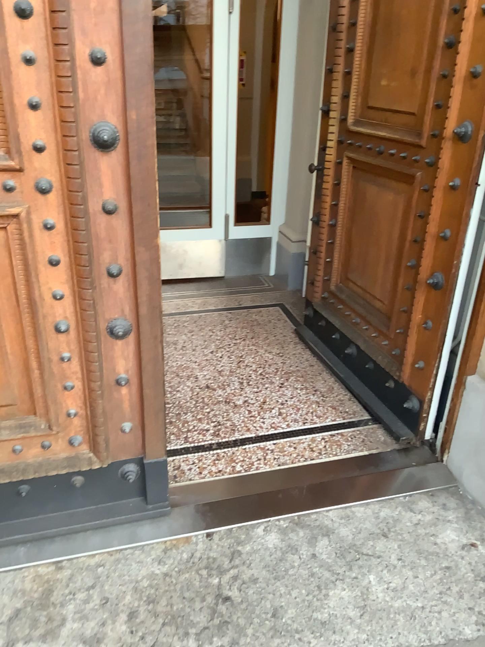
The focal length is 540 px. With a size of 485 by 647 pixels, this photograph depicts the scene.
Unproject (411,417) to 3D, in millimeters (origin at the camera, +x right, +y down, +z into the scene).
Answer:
(759, 448, 2400)

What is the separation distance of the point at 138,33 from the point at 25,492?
4.87 ft

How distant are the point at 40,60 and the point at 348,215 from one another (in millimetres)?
1820

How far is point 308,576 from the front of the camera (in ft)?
5.85

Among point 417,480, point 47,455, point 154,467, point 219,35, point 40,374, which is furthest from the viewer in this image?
point 219,35

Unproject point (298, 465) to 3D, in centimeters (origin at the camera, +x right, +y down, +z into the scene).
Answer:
(24, 63, 229)

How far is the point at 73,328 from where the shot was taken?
1.64 m

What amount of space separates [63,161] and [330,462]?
160 cm

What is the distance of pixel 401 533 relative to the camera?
6.46 ft

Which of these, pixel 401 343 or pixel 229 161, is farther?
pixel 229 161

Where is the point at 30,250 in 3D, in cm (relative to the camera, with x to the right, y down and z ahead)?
(-59, -19, 150)

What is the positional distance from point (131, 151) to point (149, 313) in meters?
0.49

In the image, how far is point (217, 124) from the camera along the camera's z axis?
12.3 ft

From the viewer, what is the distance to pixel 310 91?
12.6ft

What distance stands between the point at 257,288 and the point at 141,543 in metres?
2.43

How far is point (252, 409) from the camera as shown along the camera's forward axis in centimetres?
266

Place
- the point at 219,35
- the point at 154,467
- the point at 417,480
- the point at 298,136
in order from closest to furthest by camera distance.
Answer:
the point at 154,467
the point at 417,480
the point at 219,35
the point at 298,136

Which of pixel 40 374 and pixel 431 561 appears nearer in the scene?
pixel 40 374

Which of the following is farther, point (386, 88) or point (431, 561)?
point (386, 88)

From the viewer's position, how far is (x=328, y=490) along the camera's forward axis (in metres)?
2.14

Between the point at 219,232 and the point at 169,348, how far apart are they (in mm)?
1190

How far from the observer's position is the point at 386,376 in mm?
2559

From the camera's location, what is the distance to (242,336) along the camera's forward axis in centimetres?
336
